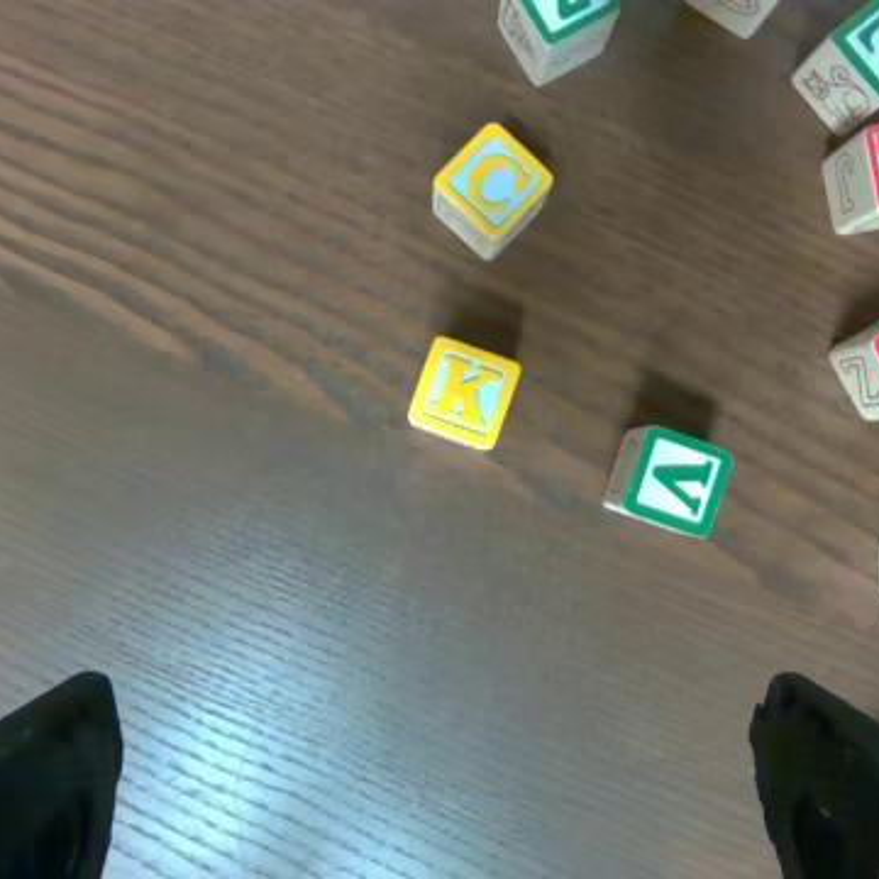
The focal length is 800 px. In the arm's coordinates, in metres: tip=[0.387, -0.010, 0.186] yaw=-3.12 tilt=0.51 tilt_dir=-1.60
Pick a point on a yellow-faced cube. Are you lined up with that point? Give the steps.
Yellow-faced cube: pixel (470, 377)
Where the gripper would land: (409, 564)
Error right in the image ~ 0.018 m
Error up in the image ~ 0.065 m
Image right, in the arm's axes = (cos(yaw), sin(yaw)) = (cos(-3.12), sin(-3.12)) = (-1.000, -0.022)
Image up, in the arm's axes = (-sin(yaw), cos(yaw)) = (0.022, -1.000)
Move = error right * image right + error up * image up = 0.018 * (-1.000, -0.022) + 0.065 * (0.022, -1.000) = (-0.017, -0.065) m
Goal = tip + move = (0.387, -0.010) + (-0.017, -0.065) = (0.370, -0.075) m
Length of the move = sqrt((-0.017)**2 + (-0.065)**2) = 0.067 m
Lined up (within 0.02 m)? 0.067 >= 0.02, so no
